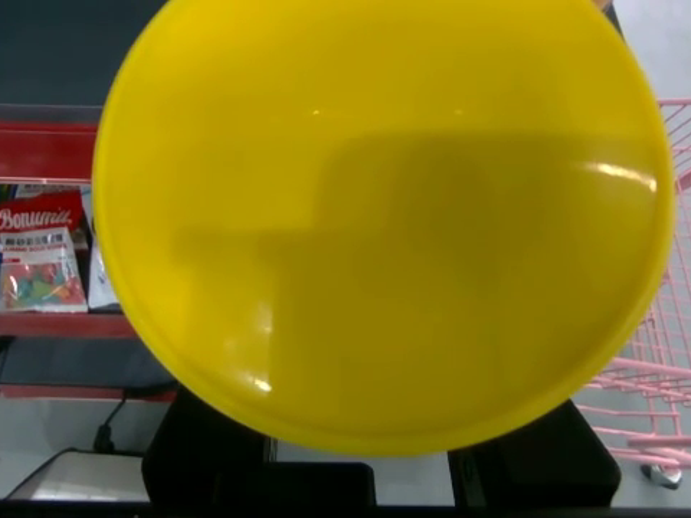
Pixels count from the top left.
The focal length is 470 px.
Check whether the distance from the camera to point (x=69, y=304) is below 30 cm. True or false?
False.
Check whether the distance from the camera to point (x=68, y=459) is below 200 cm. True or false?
True.
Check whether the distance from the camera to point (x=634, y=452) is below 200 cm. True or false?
True.
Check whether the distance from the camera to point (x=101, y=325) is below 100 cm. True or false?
True.
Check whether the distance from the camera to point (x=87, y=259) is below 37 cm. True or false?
False.
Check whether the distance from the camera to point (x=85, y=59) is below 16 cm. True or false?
False.
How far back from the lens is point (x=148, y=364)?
Approximately 102.7 cm.
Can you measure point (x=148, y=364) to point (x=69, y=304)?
Approximately 42.6 cm.
